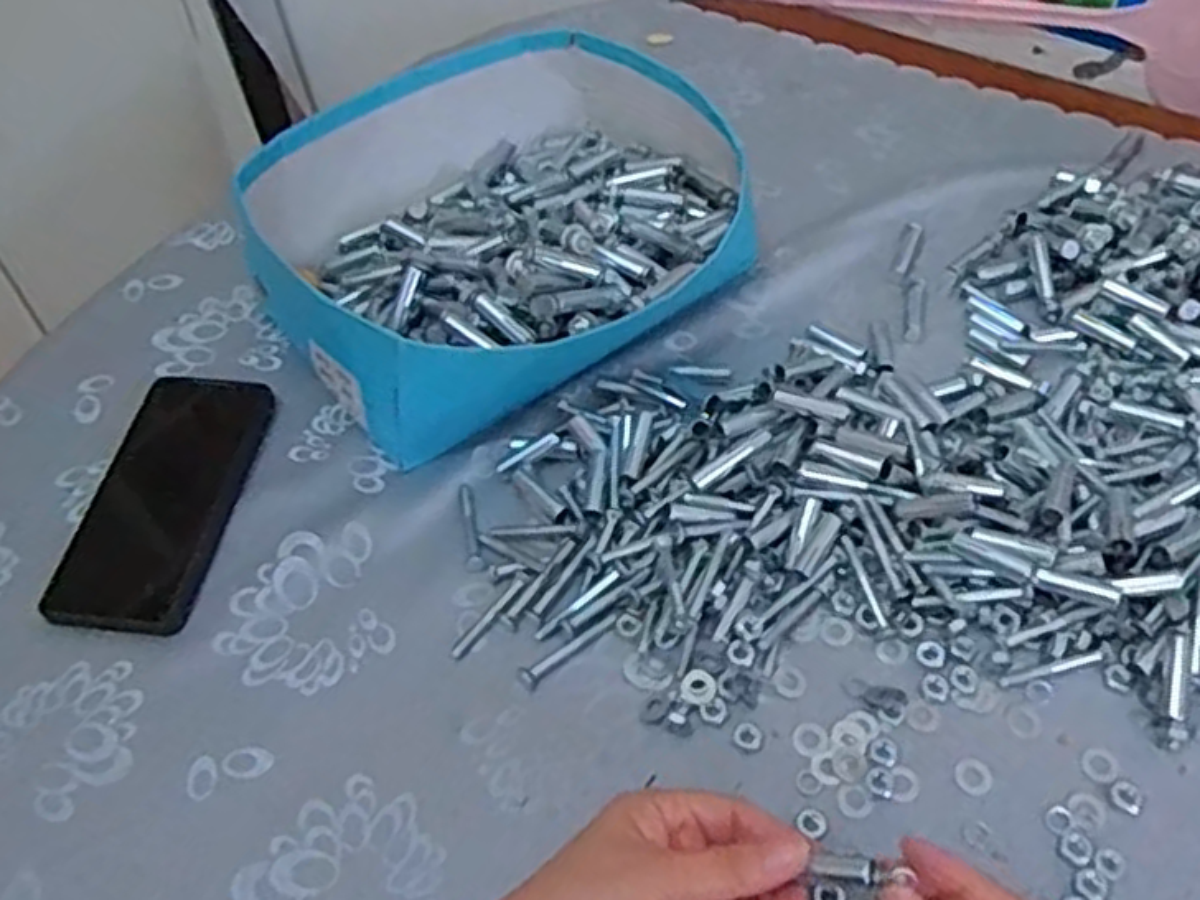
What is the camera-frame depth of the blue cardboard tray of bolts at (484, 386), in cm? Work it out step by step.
Edge pixels: (286, 338), (704, 95)
Real size across the view ~ 31.1 cm
Apparent size = sqrt((704 - 286)**2 + (338 - 95)**2) = 484 px
Focal length ~ 1030 px
Depth = focal length * real size / apparent size = 1030 * 31.1 / 484 = 66.2 cm
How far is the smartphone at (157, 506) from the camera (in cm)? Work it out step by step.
Edge pixels: (213, 379), (105, 630)
Real size across the view ~ 15.5 cm
Apparent size = sqrt((213 - 105)**2 + (630 - 379)**2) = 273 px
Depth = focal length * real size / apparent size = 1030 * 15.5 / 273 = 58.5 cm
